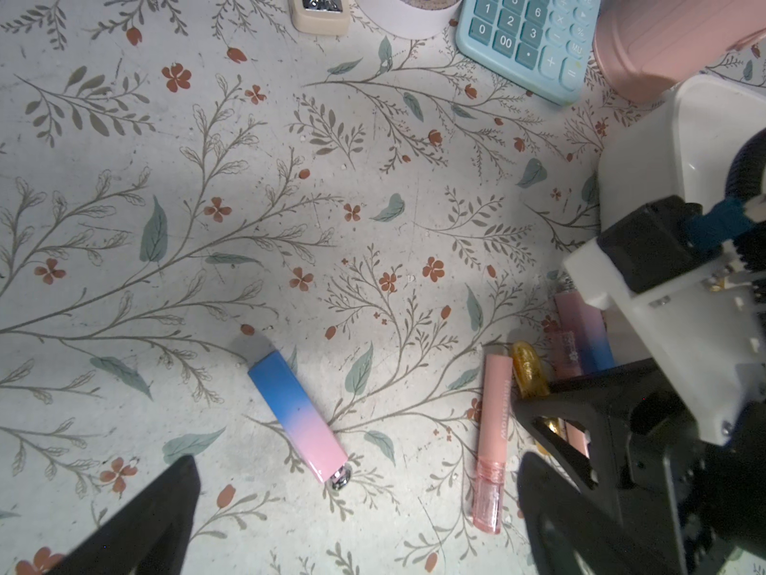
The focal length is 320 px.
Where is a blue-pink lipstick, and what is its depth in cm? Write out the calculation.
Position in the image: (297, 415)
Edge pixels: (260, 359), (343, 486)
Size in the image = sqrt((343 - 260)^2 + (486 - 359)^2) = 152 px
Real size: about 8.0 cm
Distance from the camera = focal length * real size / size in the image = 320 * 8.0 / 152 = 16.8 cm
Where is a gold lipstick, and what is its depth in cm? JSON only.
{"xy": [525, 368], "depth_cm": 21.9}
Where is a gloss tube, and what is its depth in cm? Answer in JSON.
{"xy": [493, 443], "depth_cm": 20.8}
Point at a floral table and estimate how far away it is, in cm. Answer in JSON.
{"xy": [20, 209], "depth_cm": 16.4}
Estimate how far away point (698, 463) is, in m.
0.130
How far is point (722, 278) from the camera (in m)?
0.126
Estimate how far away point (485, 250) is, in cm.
23.9
